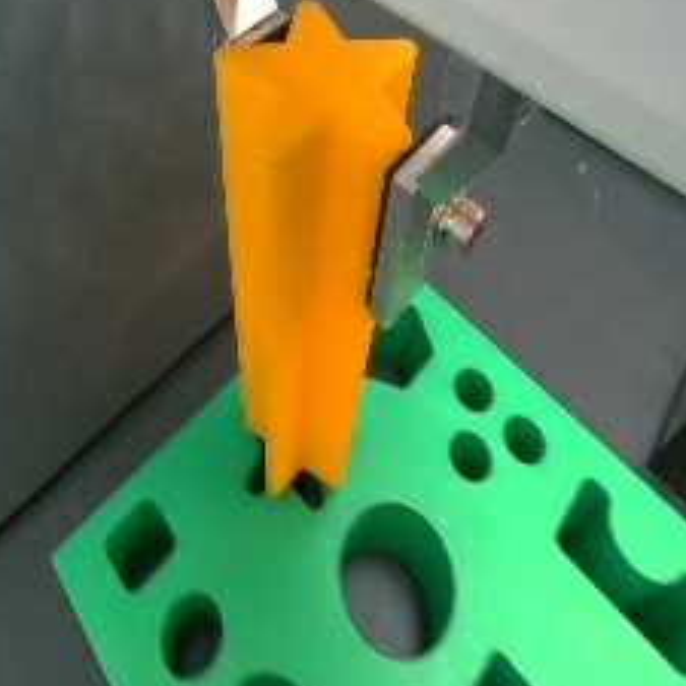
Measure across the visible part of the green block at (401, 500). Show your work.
Real size: about 27.2 cm
Endpoints: (111, 500), (660, 500)
Size in the image = 660 - 111 = 549 px
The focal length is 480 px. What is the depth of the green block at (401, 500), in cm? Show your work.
Distance from the camera = focal length * real size / size in the image = 480 * 27.2 / 549 = 23.8 cm
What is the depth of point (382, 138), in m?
0.117
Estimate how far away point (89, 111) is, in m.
0.277
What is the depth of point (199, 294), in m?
0.330
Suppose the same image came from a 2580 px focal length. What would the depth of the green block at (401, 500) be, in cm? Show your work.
Distance from the camera = focal length * real size / size in the image = 2580 * 27.2 / 549 = 127.8 cm
